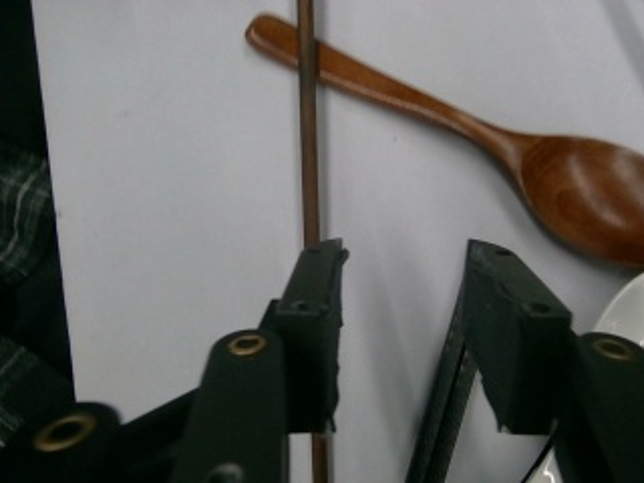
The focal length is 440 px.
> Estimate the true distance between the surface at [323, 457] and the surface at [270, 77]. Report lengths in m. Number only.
0.139
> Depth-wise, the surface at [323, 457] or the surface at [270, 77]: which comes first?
surface at [323, 457]
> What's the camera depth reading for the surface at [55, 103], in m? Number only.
0.182
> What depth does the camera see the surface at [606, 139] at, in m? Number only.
0.153
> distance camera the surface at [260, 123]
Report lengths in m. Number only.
0.170
